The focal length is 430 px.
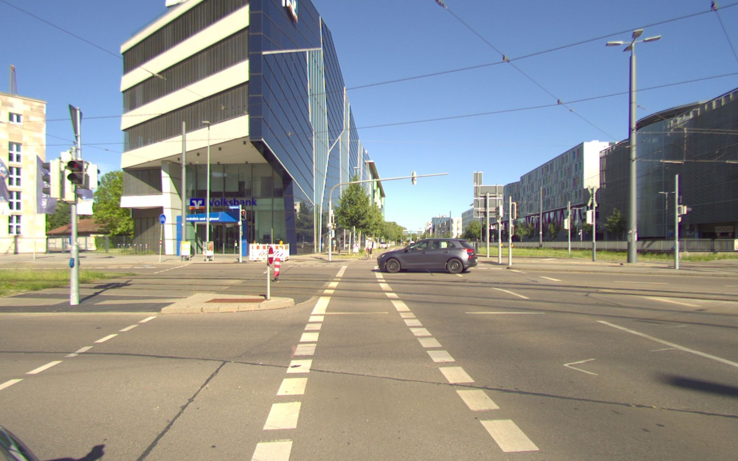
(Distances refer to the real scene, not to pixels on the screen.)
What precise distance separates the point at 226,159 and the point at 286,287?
2663cm

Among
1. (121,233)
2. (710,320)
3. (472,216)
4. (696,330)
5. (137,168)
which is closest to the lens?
(696,330)

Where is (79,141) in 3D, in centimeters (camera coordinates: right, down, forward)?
(-658, -196, 962)

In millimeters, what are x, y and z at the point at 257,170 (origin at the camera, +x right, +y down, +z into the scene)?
(-10362, -5407, 39548)

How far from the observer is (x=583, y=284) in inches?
555

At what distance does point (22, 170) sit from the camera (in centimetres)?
4250

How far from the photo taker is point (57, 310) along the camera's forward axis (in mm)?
8911

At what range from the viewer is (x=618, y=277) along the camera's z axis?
16298 millimetres

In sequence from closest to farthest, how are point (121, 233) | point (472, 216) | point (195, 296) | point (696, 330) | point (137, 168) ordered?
1. point (696, 330)
2. point (195, 296)
3. point (472, 216)
4. point (137, 168)
5. point (121, 233)

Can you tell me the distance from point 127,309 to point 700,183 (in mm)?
85364

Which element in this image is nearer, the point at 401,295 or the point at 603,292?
the point at 401,295

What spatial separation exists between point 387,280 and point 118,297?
8.63 meters

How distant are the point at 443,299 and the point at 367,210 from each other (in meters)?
28.6

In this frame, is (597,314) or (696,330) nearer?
(696,330)

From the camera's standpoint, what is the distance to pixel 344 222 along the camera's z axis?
3807 centimetres

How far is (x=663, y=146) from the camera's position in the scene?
3200 inches

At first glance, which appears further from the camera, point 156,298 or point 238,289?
point 238,289

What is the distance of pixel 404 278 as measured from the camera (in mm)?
16307

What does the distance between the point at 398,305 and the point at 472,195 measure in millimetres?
22595

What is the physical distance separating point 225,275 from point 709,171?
8059cm

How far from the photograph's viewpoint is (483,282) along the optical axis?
14.7 metres

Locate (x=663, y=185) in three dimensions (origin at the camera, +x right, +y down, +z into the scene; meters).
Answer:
(54.52, -8.16, 81.08)

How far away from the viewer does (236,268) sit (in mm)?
23396
